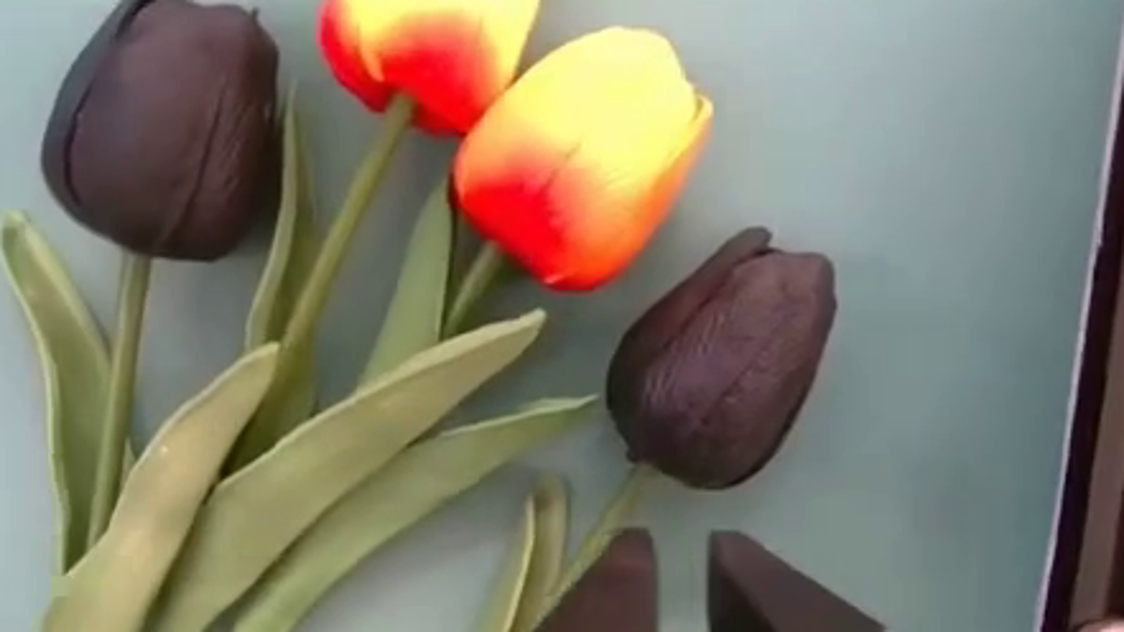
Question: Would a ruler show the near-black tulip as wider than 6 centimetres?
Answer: No

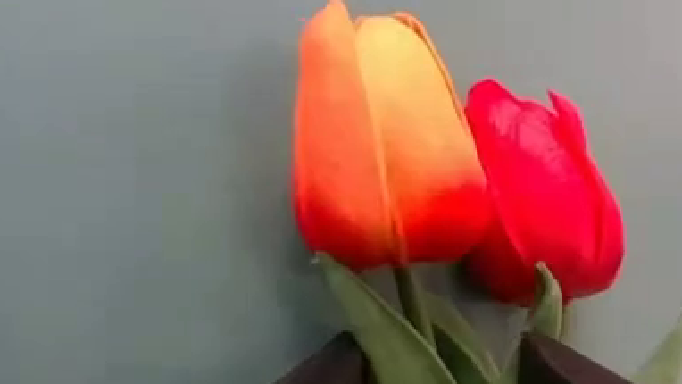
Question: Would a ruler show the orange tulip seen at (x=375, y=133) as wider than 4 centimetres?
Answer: No

